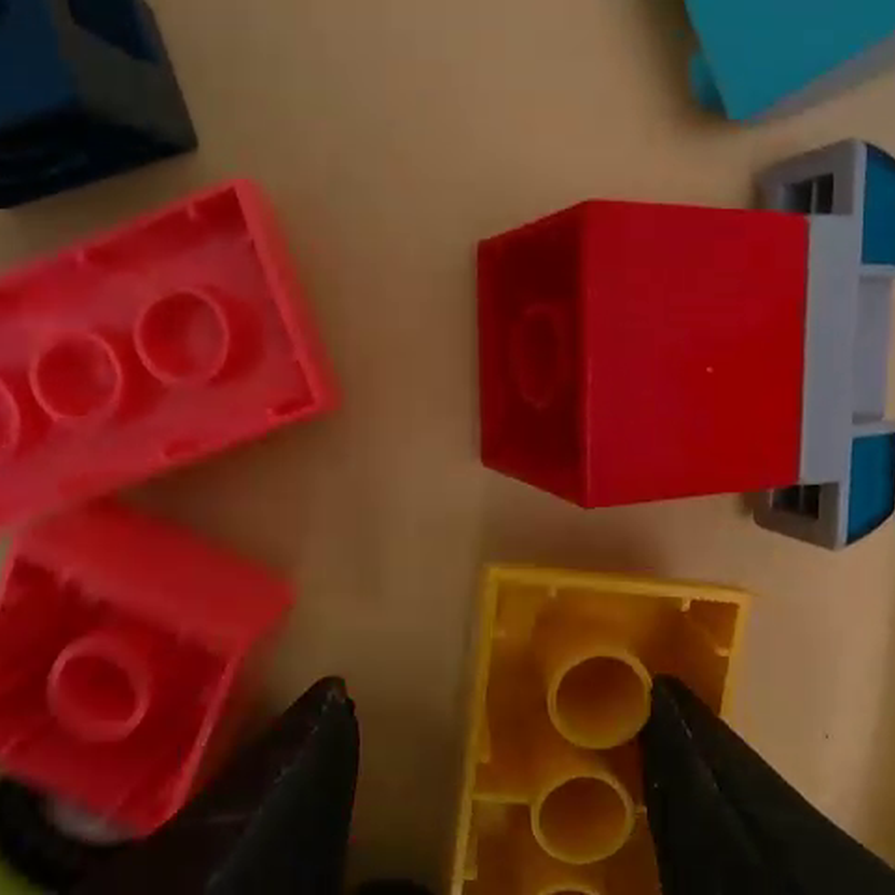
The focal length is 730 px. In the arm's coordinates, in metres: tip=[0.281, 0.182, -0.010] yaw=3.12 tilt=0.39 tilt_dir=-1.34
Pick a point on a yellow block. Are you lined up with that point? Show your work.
Yellow block: at (508, 625)
Going straight down, the gripper lands at: (497, 706)
Gap right in the picture ≈ 0.001 m
Gap up in the picture ≈ 0.011 m
Picture right, in the arm's axes = (cos(yaw), sin(yaw)) = (cos(3.12), sin(3.12)) = (-1.000, 0.022)
Picture up, in the arm's axes = (-sin(yaw), cos(yaw)) = (-0.022, -1.000)
Move = gap right · picture right + gap up · picture up = 0.001 · (-1.000, 0.022) + 0.011 · (-0.022, -1.000) = (-0.001, -0.011) m
Goal = tip + move = (0.281, 0.182) + (-0.001, -0.011) = (0.280, 0.171) m
Distance to move = √((-0.001)² + (-0.011)²) = 0.011 m
Lined up (within 0.02 m)? 0.011 < 0.02, so yes
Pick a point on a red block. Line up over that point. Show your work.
Red block: at (700, 353)
Going straight down, the gripper lands at: (497, 706)
Gap right in the picture ≈ 0.024 m
Gap up in the picture ≈ 0.047 m
Picture right, in the arm's axes = (cos(yaw), sin(yaw)) = (cos(3.12), sin(3.12)) = (-1.000, 0.022)
Picture up, in the arm's axes = (-sin(yaw), cos(yaw)) = (-0.022, -1.000)
Move = gap right · picture right + gap up · picture up = 0.024 · (-1.000, 0.022) + 0.047 · (-0.022, -1.000) = (-0.025, -0.046) m
Goal = tip + move = (0.281, 0.182) + (-0.025, -0.046) = (0.256, 0.136) m
Distance to move = √((-0.025)² + (-0.046)²) = 0.052 m
Already lined up (within 0.02 m)? 0.052 ≥ 0.02, so no
